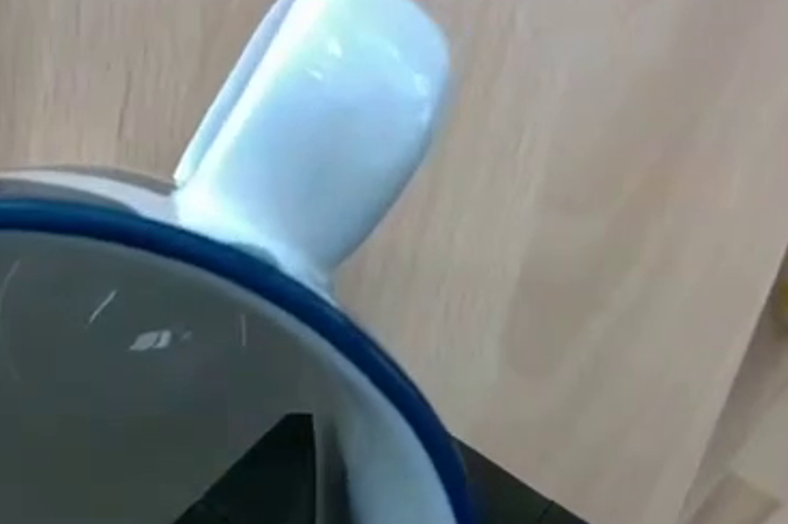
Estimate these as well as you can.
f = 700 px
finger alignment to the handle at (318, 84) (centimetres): left by 0.8, up by 5.4
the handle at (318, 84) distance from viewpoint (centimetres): 8.5
